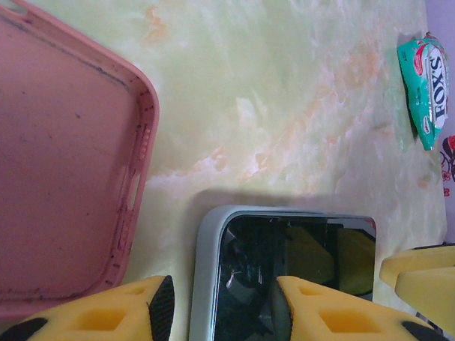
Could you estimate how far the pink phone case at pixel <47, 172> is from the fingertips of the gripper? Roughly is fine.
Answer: 0.06 m
